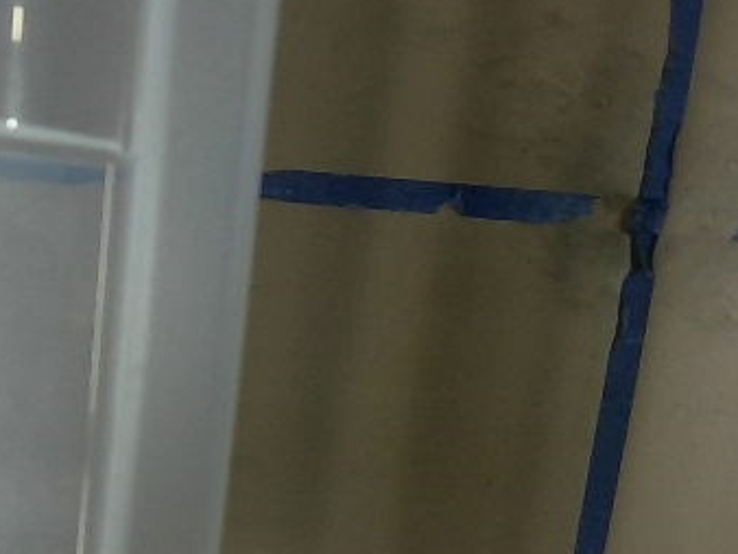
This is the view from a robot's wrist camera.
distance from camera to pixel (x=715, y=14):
29.9 centimetres.
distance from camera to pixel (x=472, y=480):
33.1 centimetres.
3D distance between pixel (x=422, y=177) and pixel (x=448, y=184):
0.8 centimetres.
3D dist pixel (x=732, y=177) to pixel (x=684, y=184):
1.5 centimetres.
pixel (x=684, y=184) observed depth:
31.1 centimetres.
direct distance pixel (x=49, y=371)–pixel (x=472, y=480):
13.9 centimetres.
